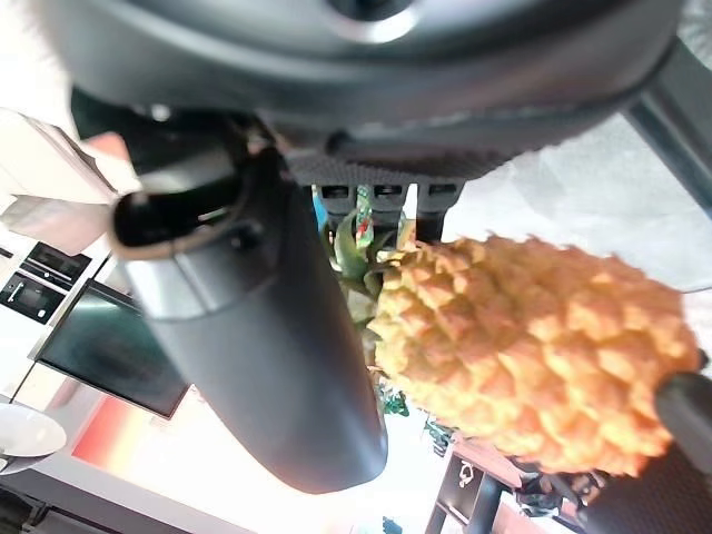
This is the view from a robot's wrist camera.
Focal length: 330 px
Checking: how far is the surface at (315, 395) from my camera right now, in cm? 7.6 centimetres
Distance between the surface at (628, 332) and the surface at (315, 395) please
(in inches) 5.0 inches
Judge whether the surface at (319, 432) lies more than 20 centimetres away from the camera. no
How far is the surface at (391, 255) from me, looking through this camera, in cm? 17.9 centimetres
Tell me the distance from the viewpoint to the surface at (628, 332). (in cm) 13.0 centimetres
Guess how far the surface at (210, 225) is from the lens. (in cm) 5.8 centimetres
